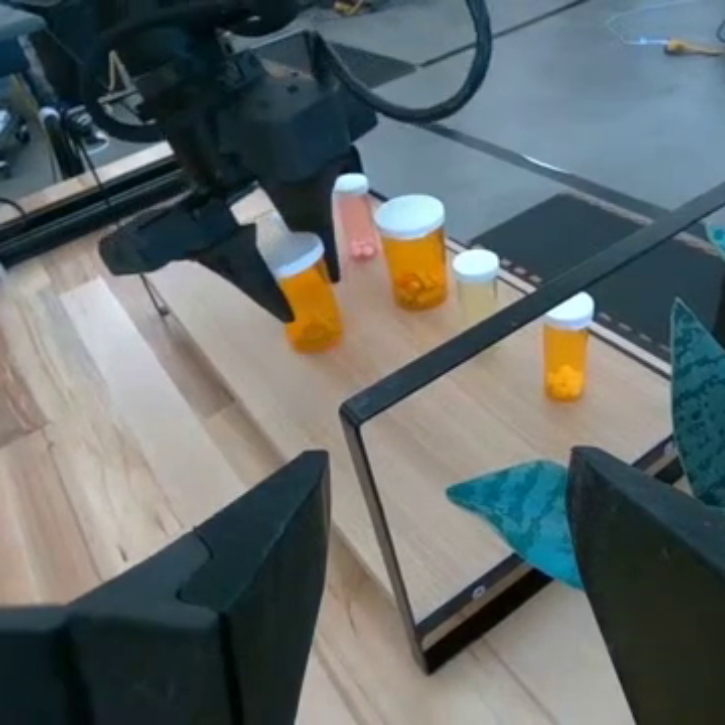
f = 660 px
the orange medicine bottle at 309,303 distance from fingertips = 0.32 m
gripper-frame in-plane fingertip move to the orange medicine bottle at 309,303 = 0.06 m to the left; 0.05 m down
